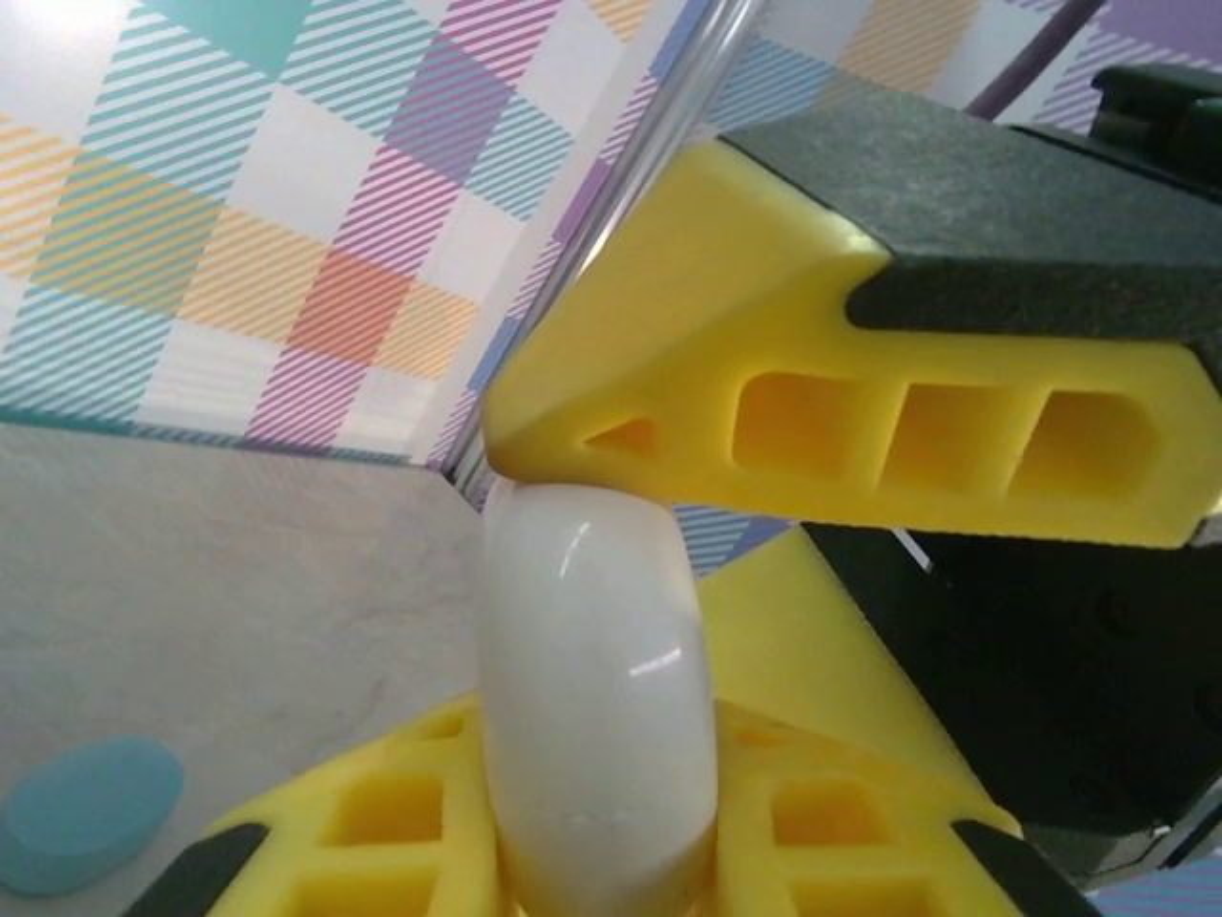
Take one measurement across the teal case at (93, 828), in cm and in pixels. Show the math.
Actual size ≈ 4.3 cm
Opposite edges: (55, 760), (116, 868)
Size in pixels = sqrt((116 - 55)^2 + (868 - 760)^2) = 124 px
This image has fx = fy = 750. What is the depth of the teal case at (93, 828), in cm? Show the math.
Depth = focal length * actual size / size in pixels = 750 * 4.3 / 124 = 26.0 cm
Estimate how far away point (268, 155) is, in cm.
50.3
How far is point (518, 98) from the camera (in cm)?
61.8
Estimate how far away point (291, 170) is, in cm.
52.1
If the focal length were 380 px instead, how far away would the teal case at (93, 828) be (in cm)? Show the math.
Depth = focal length * actual size / size in pixels = 380 * 4.3 / 124 = 13.2 cm
